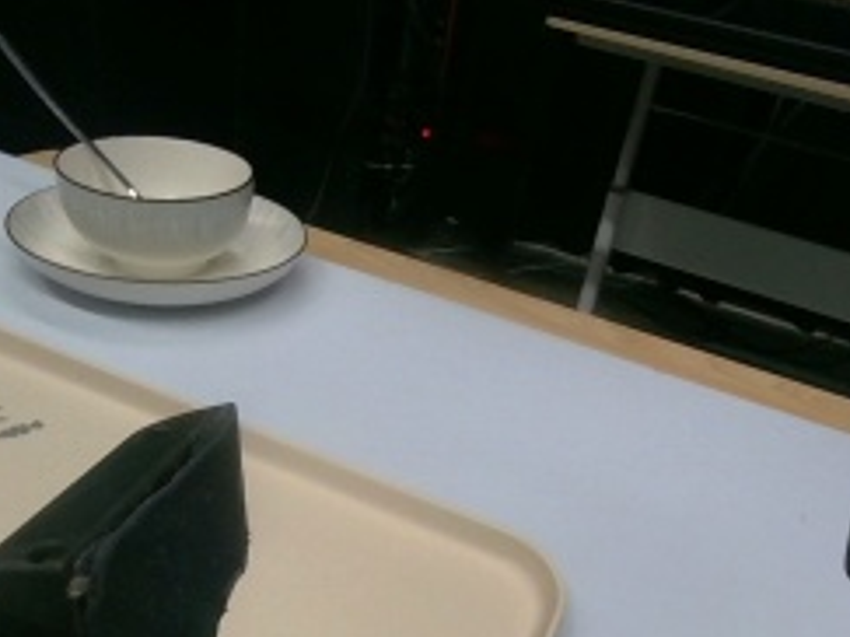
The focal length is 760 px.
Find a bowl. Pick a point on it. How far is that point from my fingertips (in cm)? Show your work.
Where the fingertips would meet: pixel (531, 456), depth ≈ 11.2 cm
Bowl: pixel (169, 229), depth ≈ 43.2 cm
Forward = object depth − fingertip depth = 43.2 − 11.2 = 32.0 cm
Right of the fingertips ≈ -18.0 cm
Down from the fingertips ≈ -11.1 cm
Straight-line distance = √(forward² + right² + down²) = √(32.0² + (-18.0)² + (-11.1)²) = 38.4 cm
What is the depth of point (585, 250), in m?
2.19
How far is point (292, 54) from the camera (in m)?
1.84
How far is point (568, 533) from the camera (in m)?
0.35
